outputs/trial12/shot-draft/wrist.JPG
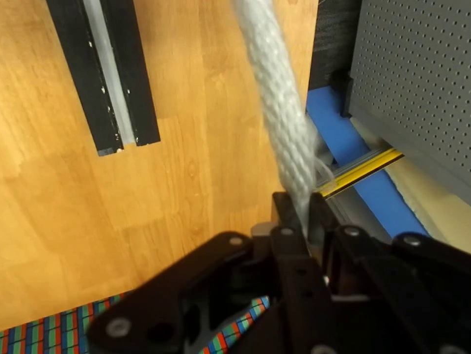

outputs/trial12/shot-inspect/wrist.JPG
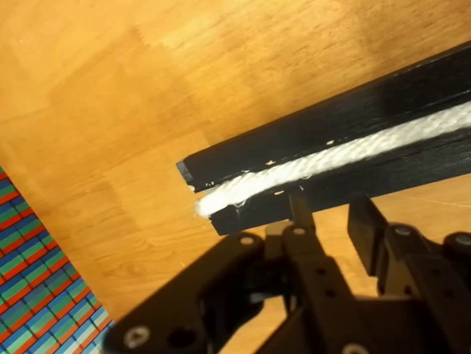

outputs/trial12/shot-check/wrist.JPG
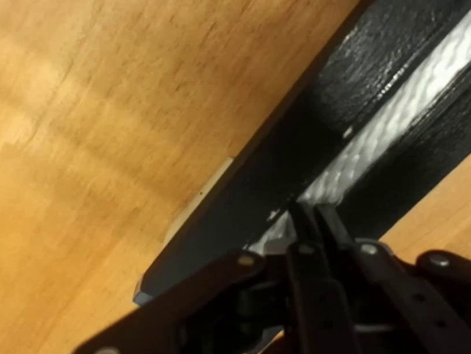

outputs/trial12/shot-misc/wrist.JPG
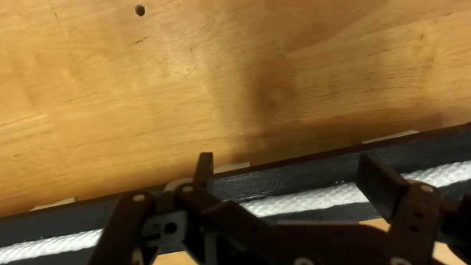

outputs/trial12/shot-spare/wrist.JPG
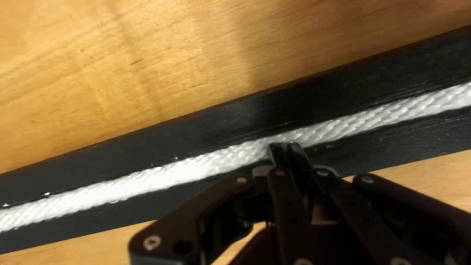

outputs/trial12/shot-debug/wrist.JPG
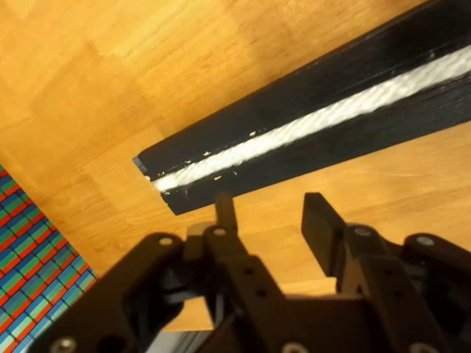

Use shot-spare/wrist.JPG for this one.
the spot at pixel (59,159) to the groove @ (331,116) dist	195 millimetres.
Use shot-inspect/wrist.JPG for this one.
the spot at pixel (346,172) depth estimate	222 millimetres.
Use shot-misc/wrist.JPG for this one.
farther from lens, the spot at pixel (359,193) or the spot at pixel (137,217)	The spot at pixel (359,193).
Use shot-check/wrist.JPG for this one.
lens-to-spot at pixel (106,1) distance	186 millimetres.
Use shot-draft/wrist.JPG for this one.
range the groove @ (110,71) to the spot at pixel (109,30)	37 millimetres.
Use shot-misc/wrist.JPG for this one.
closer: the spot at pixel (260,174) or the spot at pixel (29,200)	The spot at pixel (260,174).
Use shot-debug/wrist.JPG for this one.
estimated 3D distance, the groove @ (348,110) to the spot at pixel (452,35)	62 millimetres.
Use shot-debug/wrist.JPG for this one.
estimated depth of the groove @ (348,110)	229 millimetres.
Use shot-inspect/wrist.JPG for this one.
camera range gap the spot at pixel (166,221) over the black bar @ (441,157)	194 millimetres.
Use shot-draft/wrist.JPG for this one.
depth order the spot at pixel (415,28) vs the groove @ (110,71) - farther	The spot at pixel (415,28).
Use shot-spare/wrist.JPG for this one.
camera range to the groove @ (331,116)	159 millimetres.
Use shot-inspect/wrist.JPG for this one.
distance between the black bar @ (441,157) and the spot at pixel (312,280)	147 millimetres.
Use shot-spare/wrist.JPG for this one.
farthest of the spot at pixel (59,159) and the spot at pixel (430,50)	The spot at pixel (59,159).
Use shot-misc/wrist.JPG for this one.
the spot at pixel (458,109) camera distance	258 millimetres.
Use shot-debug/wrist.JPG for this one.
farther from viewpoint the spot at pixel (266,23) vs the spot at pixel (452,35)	The spot at pixel (266,23).
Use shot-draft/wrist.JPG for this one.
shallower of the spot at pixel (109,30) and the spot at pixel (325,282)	The spot at pixel (325,282).
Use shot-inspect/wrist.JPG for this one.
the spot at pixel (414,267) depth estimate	95 millimetres.
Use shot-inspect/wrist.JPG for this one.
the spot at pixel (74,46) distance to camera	336 millimetres.
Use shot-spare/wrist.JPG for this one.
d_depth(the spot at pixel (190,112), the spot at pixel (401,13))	47 millimetres.
